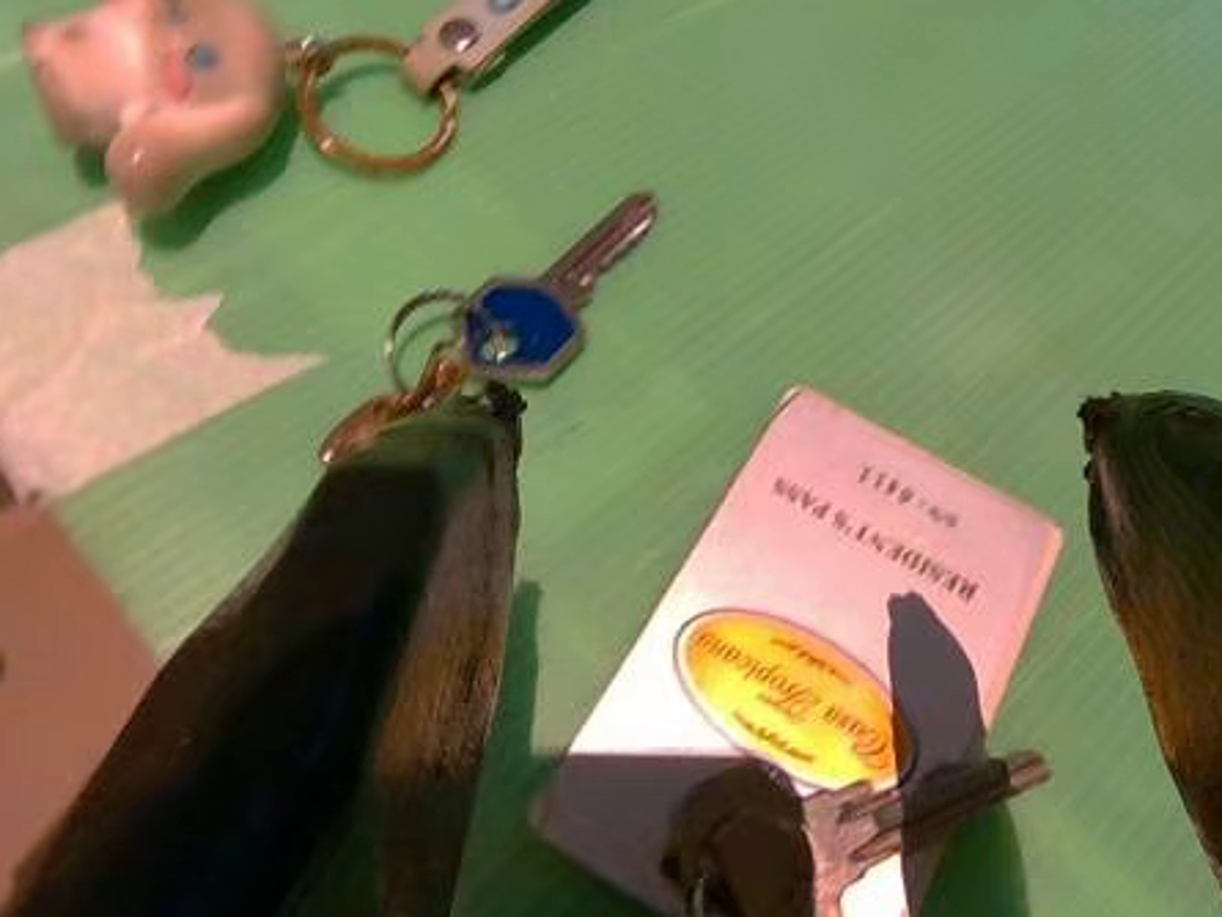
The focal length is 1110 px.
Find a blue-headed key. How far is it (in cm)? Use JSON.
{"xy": [520, 322], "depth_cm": 18.9}
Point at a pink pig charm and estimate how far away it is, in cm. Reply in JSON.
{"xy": [160, 80], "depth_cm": 18.2}
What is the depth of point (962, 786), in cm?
15.3
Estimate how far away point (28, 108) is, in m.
0.200
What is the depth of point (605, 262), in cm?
20.1
